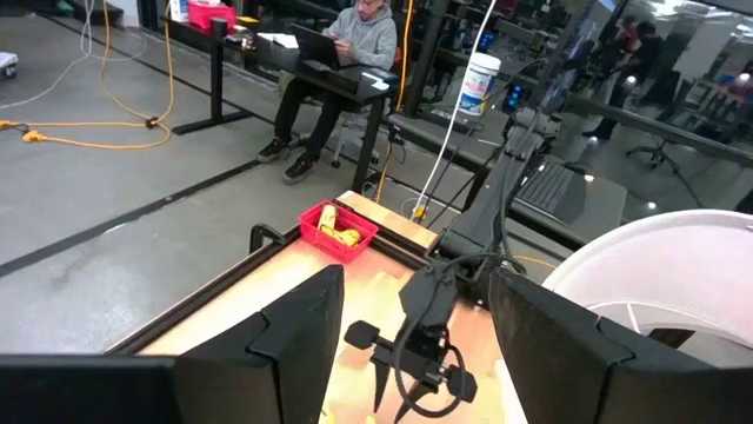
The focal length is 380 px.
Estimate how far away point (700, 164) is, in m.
3.135
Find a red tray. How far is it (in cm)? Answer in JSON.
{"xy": [348, 222], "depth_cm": 90.3}
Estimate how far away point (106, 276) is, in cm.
168.3
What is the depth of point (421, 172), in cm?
320.1
